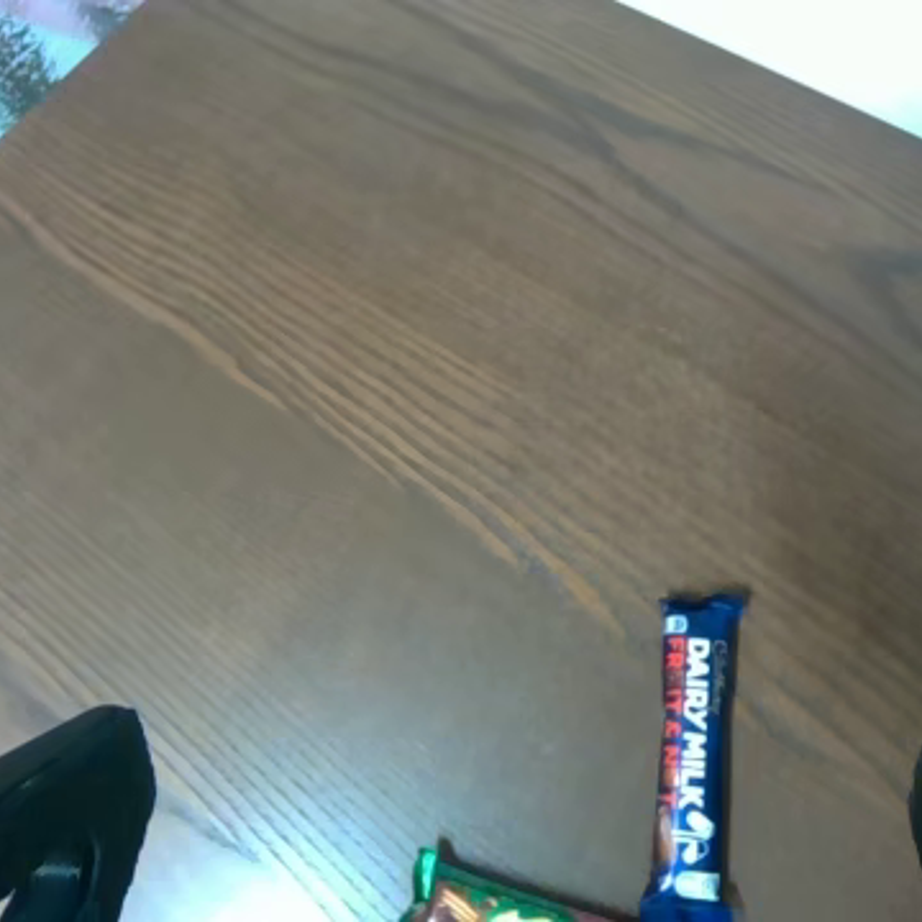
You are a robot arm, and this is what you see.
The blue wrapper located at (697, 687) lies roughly 29.9 cm from the fingertips.
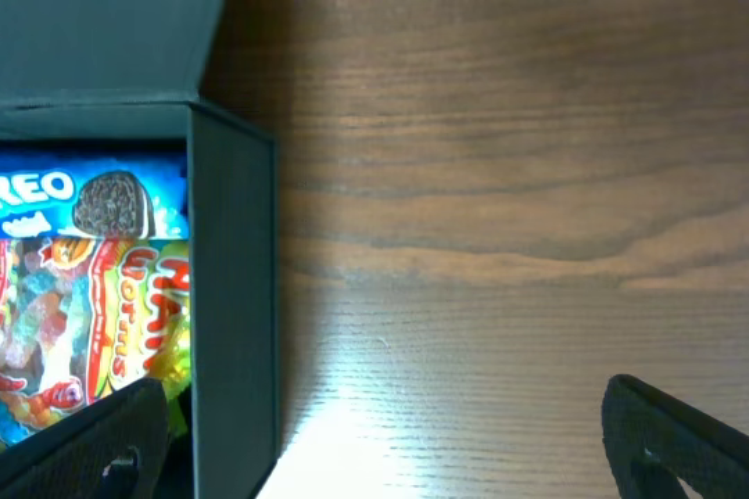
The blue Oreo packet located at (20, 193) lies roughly 21.6 cm from the fingertips.
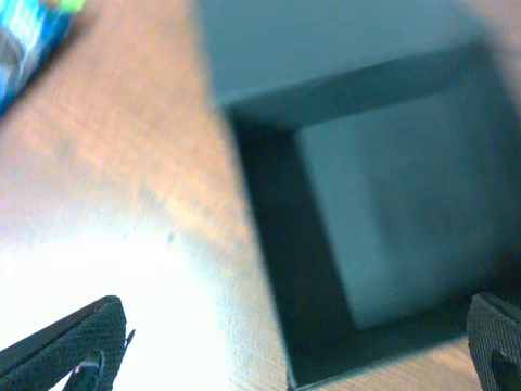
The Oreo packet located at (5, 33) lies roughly 35.8 cm from the fingertips.
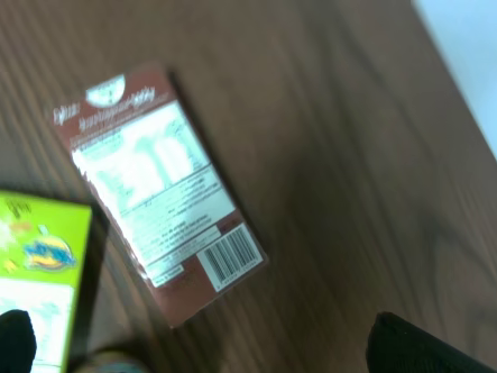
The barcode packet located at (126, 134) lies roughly 15.2 cm from the fingertips.
